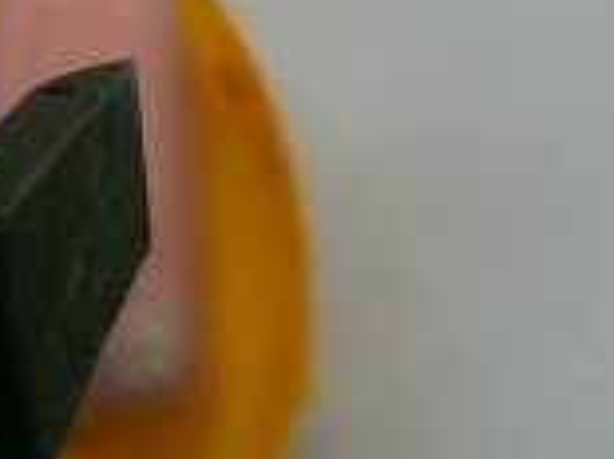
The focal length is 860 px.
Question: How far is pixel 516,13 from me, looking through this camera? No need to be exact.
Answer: 9 inches.

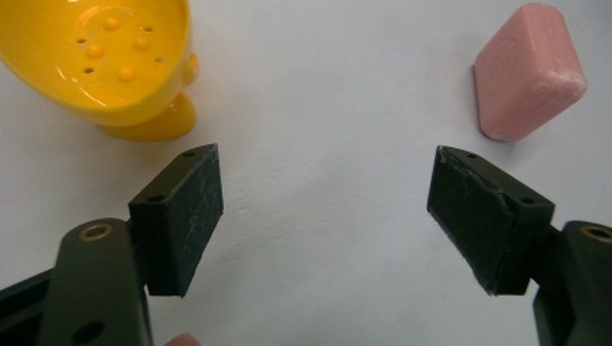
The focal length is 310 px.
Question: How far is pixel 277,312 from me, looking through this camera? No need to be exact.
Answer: 5 inches.

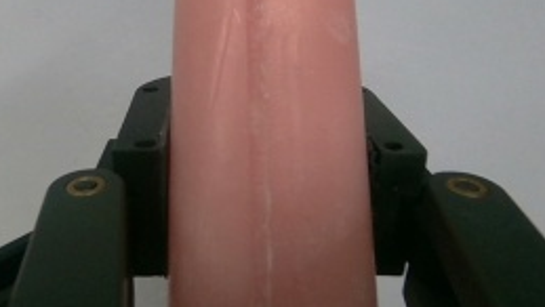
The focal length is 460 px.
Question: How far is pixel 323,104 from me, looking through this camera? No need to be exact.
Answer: 3 inches.

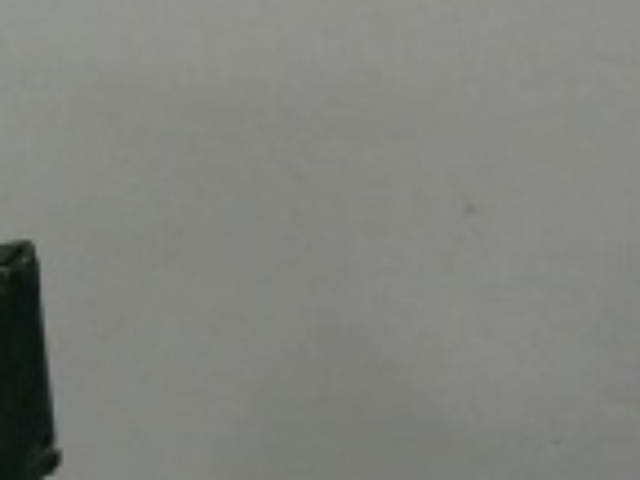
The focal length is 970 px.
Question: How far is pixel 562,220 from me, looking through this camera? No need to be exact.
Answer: 6 inches.

